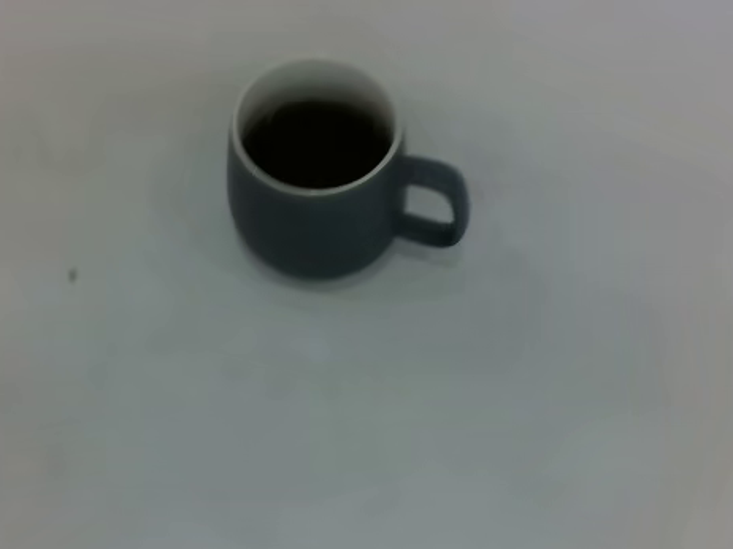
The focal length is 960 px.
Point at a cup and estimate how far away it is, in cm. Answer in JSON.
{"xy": [314, 234], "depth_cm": 49.0}
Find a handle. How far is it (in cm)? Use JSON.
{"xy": [424, 173], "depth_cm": 49.8}
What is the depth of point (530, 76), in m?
0.582
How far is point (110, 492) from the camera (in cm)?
48.5
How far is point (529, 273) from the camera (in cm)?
53.2
